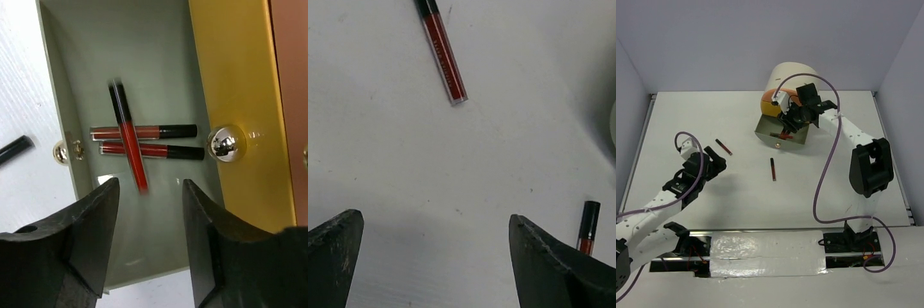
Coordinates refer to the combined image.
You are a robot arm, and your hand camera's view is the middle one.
Query: How far must the fingertips go to be at the dark-red stick at pixel column 443, row 51, in mm? A rough figure will do.
Result: Approximately 146mm.
